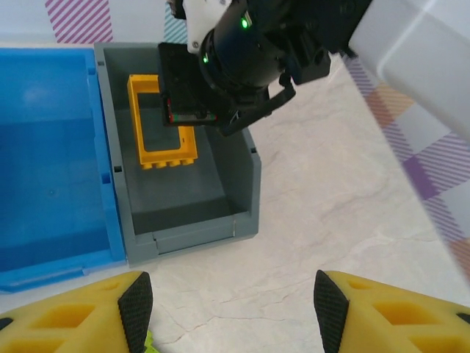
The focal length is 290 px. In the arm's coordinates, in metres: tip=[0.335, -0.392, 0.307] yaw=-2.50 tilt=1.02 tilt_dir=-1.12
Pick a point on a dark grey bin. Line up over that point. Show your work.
Dark grey bin: at (250, 176)
Where the gripper would land: (159, 329)
Error right in the picture ≈ 0.075 m
Error up in the picture ≈ 0.150 m
Picture right, in the arm's axes = (cos(yaw), sin(yaw)) = (cos(-2.50), sin(-2.50)) = (-0.801, -0.598)
Picture up, in the arm's axes = (-sin(yaw), cos(yaw)) = (0.598, -0.801)
Move = error right * picture right + error up * picture up = 0.075 * (-0.801, -0.598) + 0.150 * (0.598, -0.801) = (0.030, -0.165) m
Goal = tip + move = (0.335, -0.392) + (0.030, -0.165) = (0.365, -0.557) m
Length of the move = sqrt(0.030^2 + (-0.165)^2) = 0.168 m
Lined up before moving (within 0.02 m)? 0.168 >= 0.02, so no
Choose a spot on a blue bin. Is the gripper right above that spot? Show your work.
Blue bin: at (44, 147)
Where the gripper would land: (159, 329)
Error right in the picture ≈ -0.175 m
Error up in the picture ≈ 0.210 m
Picture right, in the arm's axes = (cos(yaw), sin(yaw)) = (cos(-2.50), sin(-2.50)) = (-0.801, -0.598)
Picture up, in the arm's axes = (-sin(yaw), cos(yaw)) = (0.598, -0.801)
Move = error right * picture right + error up * picture up = -0.175 * (-0.801, -0.598) + 0.210 * (0.598, -0.801) = (0.266, -0.064) m
Goal = tip + move = (0.335, -0.392) + (0.266, -0.064) = (0.601, -0.456) m
Length of the move = sqrt(0.266^2 + (-0.064)^2) = 0.274 m
Lined up (within 0.02 m)? 0.274 >= 0.02, so no
